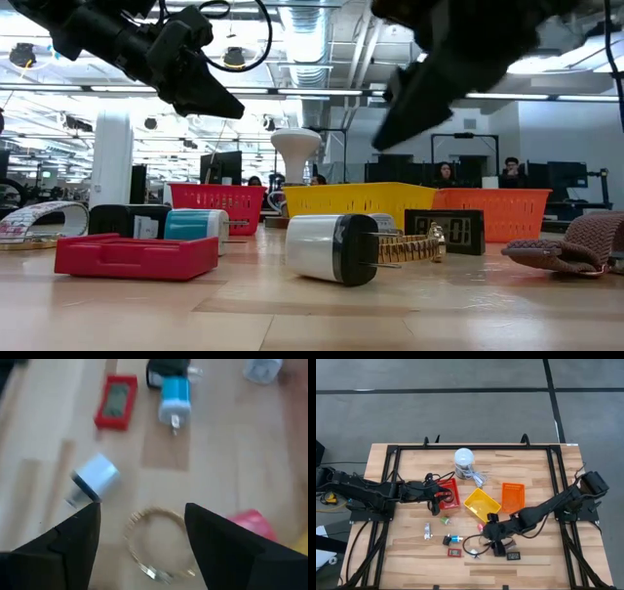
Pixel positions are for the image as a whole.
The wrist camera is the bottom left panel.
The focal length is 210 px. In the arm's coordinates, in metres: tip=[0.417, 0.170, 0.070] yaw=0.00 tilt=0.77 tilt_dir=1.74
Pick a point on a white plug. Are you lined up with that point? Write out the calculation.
White plug: pixel (92, 479)
Spot straight below the gripper: (150, 532)
Error right in the picture: about -0.046 m
Error up in the picture: about 0.041 m
Picture right, in the arm's axes = (cos(yaw), sin(yaw)) = (cos(0.00), sin(0.00)) = (1.000, 0.000)
Picture up, in the arm's axes = (-sin(yaw), cos(yaw)) = (0.000, 1.000)
Move = error right * picture right + error up * picture up = -0.046 * (1.000, 0.000) + 0.041 * (0.000, 1.000) = (-0.046, 0.041) m
Target = tip + move = (0.417, 0.170) + (-0.046, 0.041) = (0.371, 0.211) m
Distance to move = sqrt((-0.046)^2 + 0.041^2) = 0.062 m
Lined up (within 0.02 m)? 0.062 >= 0.02, so no
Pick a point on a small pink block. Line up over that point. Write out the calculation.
Small pink block: pixel (252, 523)
Spot straight below the gripper: (150, 532)
Error right in the picture: about 0.073 m
Error up in the picture: about 0.001 m
Picture right, in the arm's axes = (cos(yaw), sin(yaw)) = (cos(0.00), sin(0.00)) = (1.000, 0.000)
Picture up, in the arm's axes = (-sin(yaw), cos(yaw)) = (0.000, 1.000)
Move = error right * picture right + error up * picture up = 0.073 * (1.000, 0.000) + 0.001 * (0.000, 1.000) = (0.073, 0.001) m
Target = tip + move = (0.417, 0.170) + (0.073, 0.001) = (0.490, 0.171) m
Distance to move = sqrt(0.073^2 + 0.001^2) = 0.073 m
Lined up to begin with (within 0.02 m)? 0.073 >= 0.02, so no
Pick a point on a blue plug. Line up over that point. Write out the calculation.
Blue plug: pixel (176, 396)
Spot straight below the gripper: (150, 532)
Error right in the picture: about 0.031 m
Error up in the picture: about 0.117 m
Picture right, in the arm's axes = (cos(yaw), sin(yaw)) = (cos(0.00), sin(0.00)) = (1.000, 0.000)
Picture up, in the arm's axes = (-sin(yaw), cos(yaw)) = (0.000, 1.000)
Move = error right * picture right + error up * picture up = 0.031 * (1.000, 0.000) + 0.117 * (0.000, 1.000) = (0.031, 0.117) m
Target = tip + move = (0.417, 0.170) + (0.031, 0.117) = (0.448, 0.287) m
Distance to move = sqrt(0.031^2 + 0.117^2) = 0.121 m
Lined up to begin with (within 0.02 m)? 0.121 >= 0.02, so no
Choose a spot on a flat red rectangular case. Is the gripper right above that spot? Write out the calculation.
Flat red rectangular case: pixel (118, 401)
Spot straight below the gripper: (150, 532)
Error right in the picture: about -0.027 m
Error up in the picture: about 0.133 m
Picture right, in the arm's axes = (cos(yaw), sin(yaw)) = (cos(0.00), sin(0.00)) = (1.000, 0.000)
Picture up, in the arm's axes = (-sin(yaw), cos(yaw)) = (0.000, 1.000)
Move = error right * picture right + error up * picture up = -0.027 * (1.000, 0.000) + 0.133 * (0.000, 1.000) = (-0.027, 0.133) m
Target = tip + move = (0.417, 0.170) + (-0.027, 0.133) = (0.390, 0.303) m
Distance to move = sqrt((-0.027)^2 + 0.133^2) = 0.136 m
Lined up (within 0.02 m)? 0.136 >= 0.02, so no
